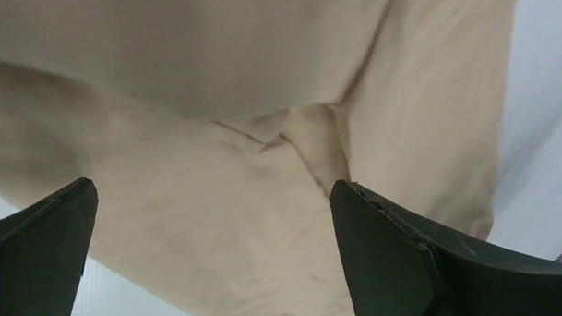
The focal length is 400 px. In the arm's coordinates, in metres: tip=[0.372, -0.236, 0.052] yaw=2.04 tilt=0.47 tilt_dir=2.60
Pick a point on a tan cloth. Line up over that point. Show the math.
Tan cloth: pixel (217, 61)
Where the gripper would land: (188, 136)
Gap right in the picture ≈ 0.011 m
Gap up in the picture ≈ 0.036 m
Picture right, in the arm's axes = (cos(yaw), sin(yaw)) = (cos(2.04), sin(2.04)) = (-0.452, 0.892)
Picture up, in the arm's axes = (-sin(yaw), cos(yaw)) = (-0.892, -0.452)
Move = gap right * picture right + gap up * picture up = 0.011 * (-0.452, 0.892) + 0.036 * (-0.892, -0.452) = (-0.037, -0.006) m
Target = tip + move = (0.372, -0.236) + (-0.037, -0.006) = (0.335, -0.242) m
Distance to move = sqrt((-0.037)^2 + (-0.006)^2) = 0.037 m
Lined up before moving (within 0.02 m)? 0.037 >= 0.02, so no
